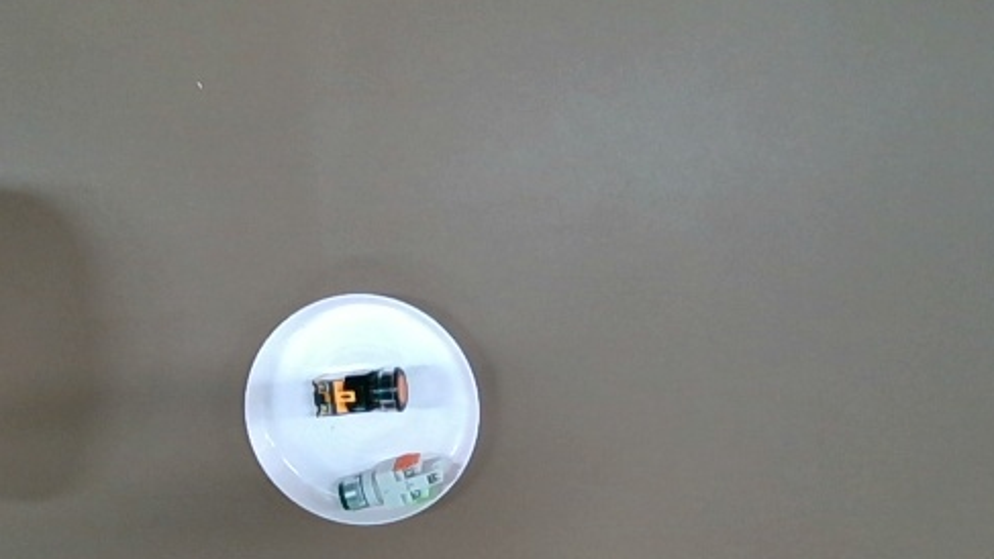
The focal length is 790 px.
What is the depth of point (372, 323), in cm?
61.9
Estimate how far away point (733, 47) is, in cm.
58.2
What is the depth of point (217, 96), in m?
0.605
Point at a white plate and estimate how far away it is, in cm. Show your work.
Pixel: (341, 333)
Opposite edges: (282, 490), (443, 328)
Span in the image = √((443 − 282)² + (490 − 328)²) = 228 px
Real span ≈ 18.3 cm
Depth = focal length × real span ÷ span in the image = 790 × 18.3 ÷ 228 = 63.4 cm
